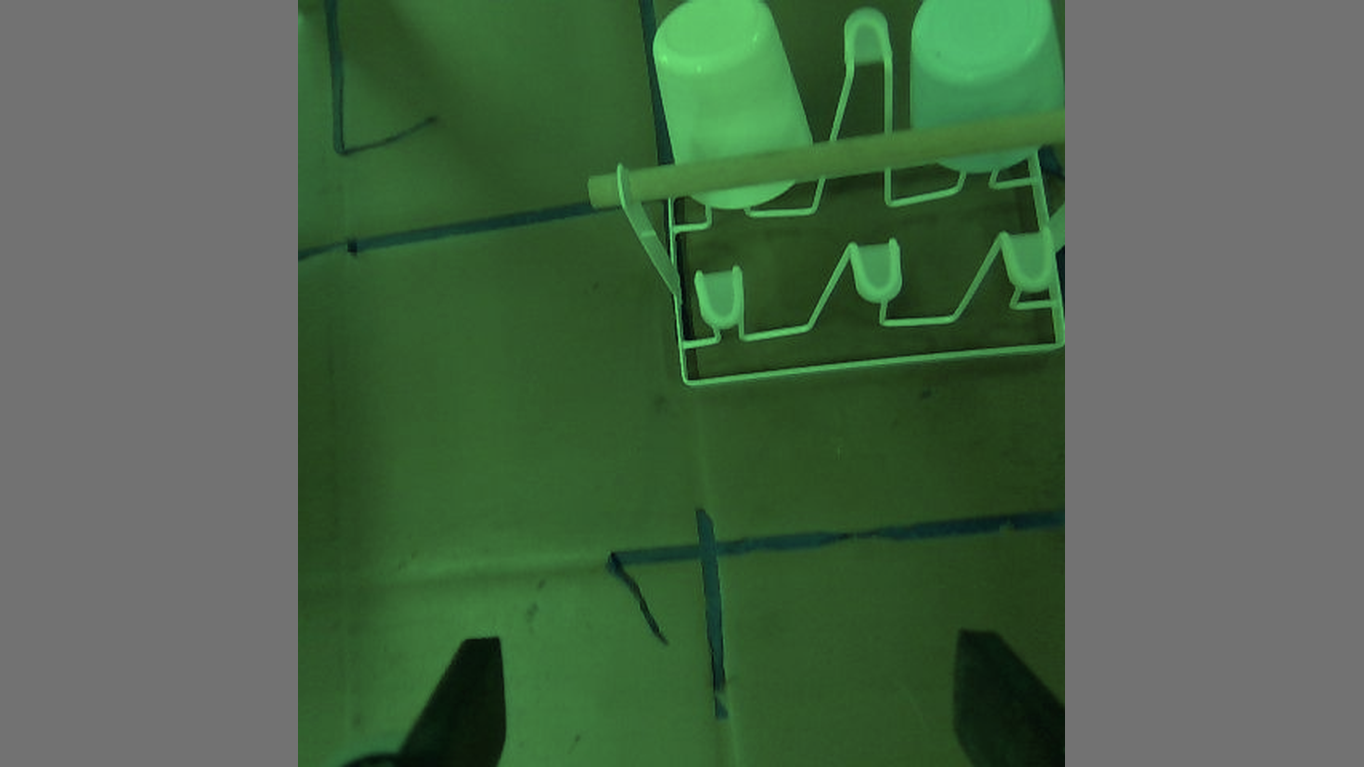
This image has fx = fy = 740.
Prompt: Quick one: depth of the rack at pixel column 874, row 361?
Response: The rack at pixel column 874, row 361 has a depth from the camera of 0.460m.

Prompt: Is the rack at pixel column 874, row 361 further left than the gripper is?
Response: No

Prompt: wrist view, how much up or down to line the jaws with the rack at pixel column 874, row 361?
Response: For the arm to point straight at the rack at pixel column 874, row 361, its up/down shift in the gripper's own frame is 0.038m up.

